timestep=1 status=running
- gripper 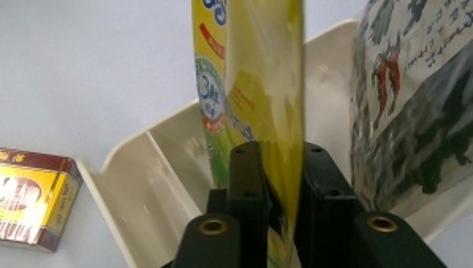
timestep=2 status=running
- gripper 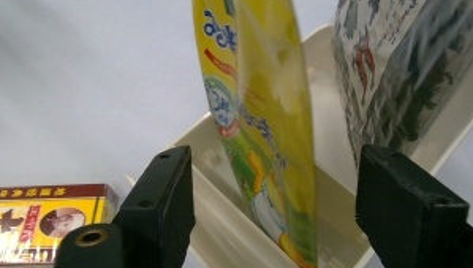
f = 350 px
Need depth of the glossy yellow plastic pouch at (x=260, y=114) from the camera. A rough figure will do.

Roughly 142 millimetres.

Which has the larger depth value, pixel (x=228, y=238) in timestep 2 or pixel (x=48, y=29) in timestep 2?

Pixel (x=48, y=29) in timestep 2.

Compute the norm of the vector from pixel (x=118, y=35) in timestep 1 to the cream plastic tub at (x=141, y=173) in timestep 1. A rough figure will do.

Roughly 155 millimetres.

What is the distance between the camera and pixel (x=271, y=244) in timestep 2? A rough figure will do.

Roughly 203 millimetres.

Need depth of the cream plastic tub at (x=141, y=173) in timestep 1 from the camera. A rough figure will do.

Roughly 226 millimetres.

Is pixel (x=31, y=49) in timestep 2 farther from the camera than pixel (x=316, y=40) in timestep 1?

Yep.

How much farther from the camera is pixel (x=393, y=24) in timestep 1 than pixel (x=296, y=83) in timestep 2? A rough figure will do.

58 millimetres.

